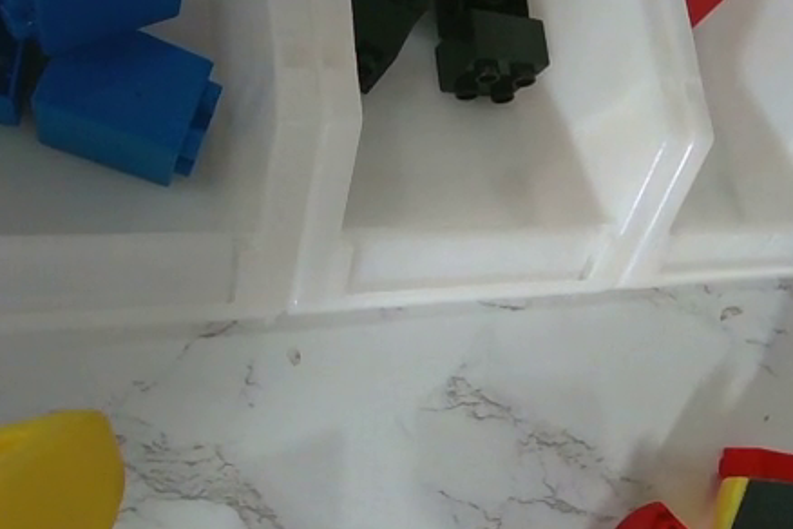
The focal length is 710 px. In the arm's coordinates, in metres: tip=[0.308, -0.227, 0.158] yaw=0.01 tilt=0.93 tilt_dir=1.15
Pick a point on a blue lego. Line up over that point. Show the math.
Blue lego: at (127, 100)
Spot straight below the gripper: (246, 450)
Offset right in the image ≈ -0.049 m
Offset up in the image ≈ 0.091 m
Image right, in the arm's axes = (cos(yaw), sin(yaw)) = (cos(0.01), sin(0.01)) = (1.000, 0.010)
Image up, in the arm's axes = (-sin(yaw), cos(yaw)) = (-0.010, 1.000)
Move = offset right × image right + offset up × image up = -0.049 × (1.000, 0.010) + 0.091 × (-0.010, 1.000) = (-0.050, 0.091) m
Target = tip + move = (0.308, -0.227) + (-0.050, 0.091) = (0.258, -0.136) m
Length of the move = √((-0.050)² + 0.091²) = 0.104 m
Lined up already (within 0.02 m)? 0.104 ≥ 0.02, so no
